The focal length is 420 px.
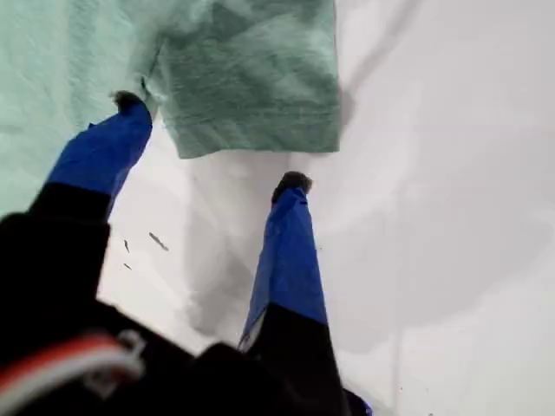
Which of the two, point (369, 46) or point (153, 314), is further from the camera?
point (153, 314)

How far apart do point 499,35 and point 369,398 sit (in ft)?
0.84

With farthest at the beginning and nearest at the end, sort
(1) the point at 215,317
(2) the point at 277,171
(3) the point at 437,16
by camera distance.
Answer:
1. (1) the point at 215,317
2. (2) the point at 277,171
3. (3) the point at 437,16

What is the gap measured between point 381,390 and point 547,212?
0.17m

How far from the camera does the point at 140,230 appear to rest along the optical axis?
0.914ft

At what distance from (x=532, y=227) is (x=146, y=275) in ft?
0.78

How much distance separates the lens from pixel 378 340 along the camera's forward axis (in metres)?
0.28

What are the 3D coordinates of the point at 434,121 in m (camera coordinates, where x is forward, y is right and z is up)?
(0.194, 0.073, 0.040)

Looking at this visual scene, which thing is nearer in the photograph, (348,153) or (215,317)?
(348,153)

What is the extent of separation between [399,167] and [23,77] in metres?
0.21

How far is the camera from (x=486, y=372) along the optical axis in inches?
10.86

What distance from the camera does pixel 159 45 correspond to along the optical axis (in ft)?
0.63

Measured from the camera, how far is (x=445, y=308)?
253 mm

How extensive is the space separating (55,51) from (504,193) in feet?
0.77

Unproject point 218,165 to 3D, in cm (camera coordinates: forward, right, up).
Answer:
(23.9, -3.2, 2.4)

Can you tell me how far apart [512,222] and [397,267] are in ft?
0.21

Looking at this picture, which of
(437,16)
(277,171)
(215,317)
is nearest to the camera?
(437,16)

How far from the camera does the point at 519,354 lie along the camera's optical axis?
0.26m

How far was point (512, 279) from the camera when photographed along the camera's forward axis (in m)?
0.23

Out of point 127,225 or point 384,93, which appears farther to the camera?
point 127,225

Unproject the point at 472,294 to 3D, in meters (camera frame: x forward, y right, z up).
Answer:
(0.243, 0.112, -0.049)

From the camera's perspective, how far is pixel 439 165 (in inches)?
8.09

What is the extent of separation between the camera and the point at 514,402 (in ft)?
0.94
